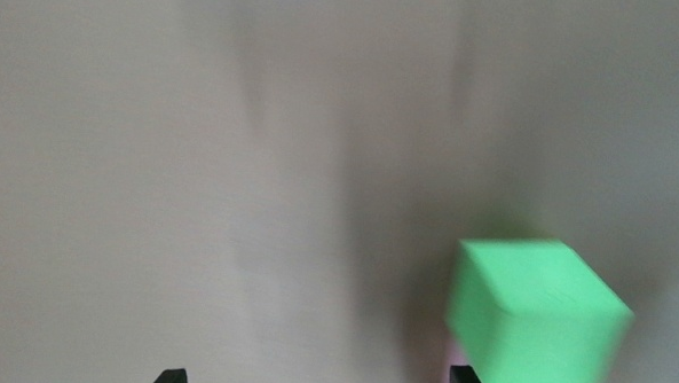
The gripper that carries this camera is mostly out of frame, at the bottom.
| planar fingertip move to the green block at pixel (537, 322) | 9.3 cm to the right and 0.9 cm up |
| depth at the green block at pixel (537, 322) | 19.1 cm |
